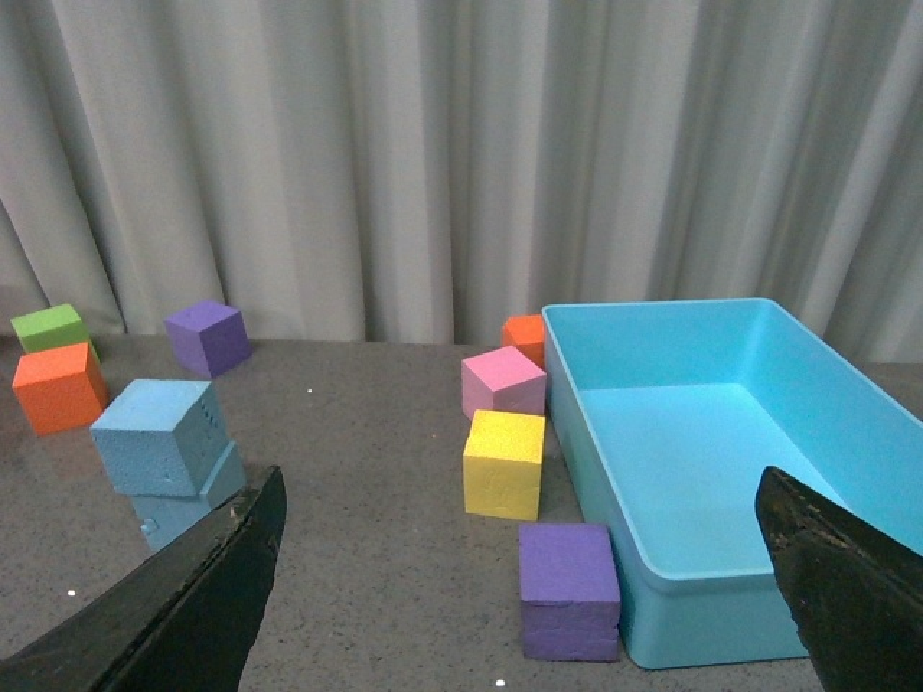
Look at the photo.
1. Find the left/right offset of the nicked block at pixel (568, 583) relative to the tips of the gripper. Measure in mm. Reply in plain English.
From here, 54 mm right.
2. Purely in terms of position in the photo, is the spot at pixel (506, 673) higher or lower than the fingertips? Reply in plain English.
In the photo, the spot at pixel (506, 673) appears lower than the fingertips.
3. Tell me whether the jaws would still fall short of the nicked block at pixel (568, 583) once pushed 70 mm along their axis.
yep
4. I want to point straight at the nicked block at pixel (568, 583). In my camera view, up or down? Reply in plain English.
It has to go down to point at the nicked block at pixel (568, 583).
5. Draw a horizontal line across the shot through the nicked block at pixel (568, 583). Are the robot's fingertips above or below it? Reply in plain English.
The robot's fingertips appear above the nicked block at pixel (568, 583) in the shot.
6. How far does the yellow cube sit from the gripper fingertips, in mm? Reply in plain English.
About 341 mm from the yellow cube.
